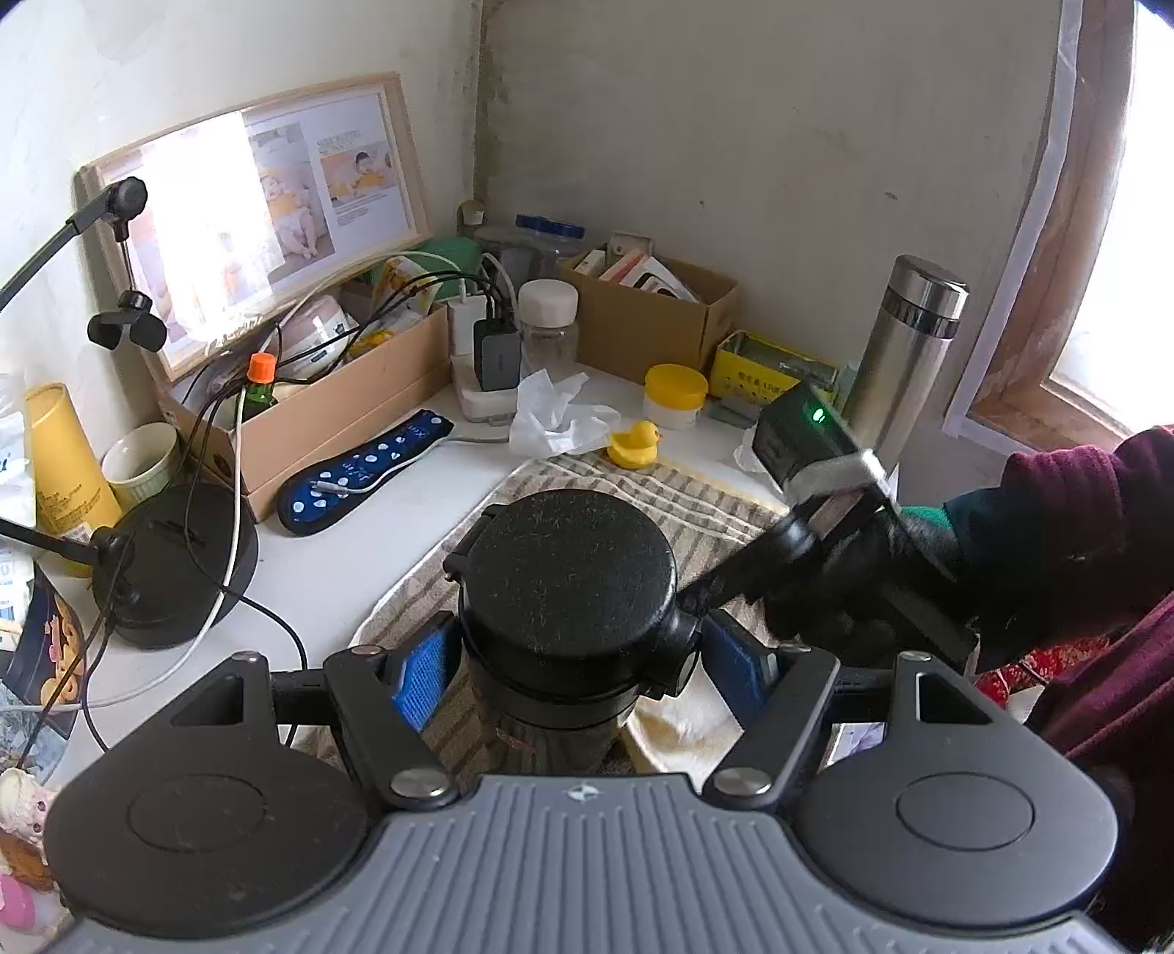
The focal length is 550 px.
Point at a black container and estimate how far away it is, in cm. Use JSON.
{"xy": [572, 624], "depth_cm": 11.4}
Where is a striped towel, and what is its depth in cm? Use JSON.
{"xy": [690, 514], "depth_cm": 47.2}
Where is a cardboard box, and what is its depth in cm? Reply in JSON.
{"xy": [629, 329], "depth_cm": 59.1}
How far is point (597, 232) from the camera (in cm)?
67.5
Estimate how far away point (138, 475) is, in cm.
41.5
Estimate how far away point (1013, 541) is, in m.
0.22
